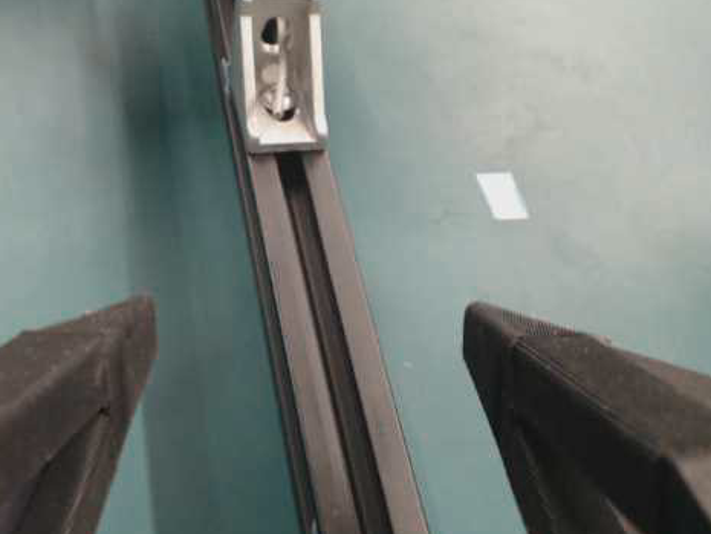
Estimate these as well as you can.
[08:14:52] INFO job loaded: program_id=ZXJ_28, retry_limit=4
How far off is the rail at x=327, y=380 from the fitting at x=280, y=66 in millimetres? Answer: 82 mm
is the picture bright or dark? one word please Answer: bright
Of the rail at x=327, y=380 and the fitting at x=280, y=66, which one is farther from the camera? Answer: the fitting
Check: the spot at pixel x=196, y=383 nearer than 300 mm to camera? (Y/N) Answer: Y
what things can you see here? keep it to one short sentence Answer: a grooved metal rail, a silver bracket, a small white patch and two dark gripper fingers on a teal surface.
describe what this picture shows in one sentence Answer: a close view from above of a dark grooved rail with a silver bracket on it, running across a teal surface between two black gripper fingers.
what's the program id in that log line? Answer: it's ZXJ_28
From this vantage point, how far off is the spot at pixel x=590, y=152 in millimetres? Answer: 299 mm
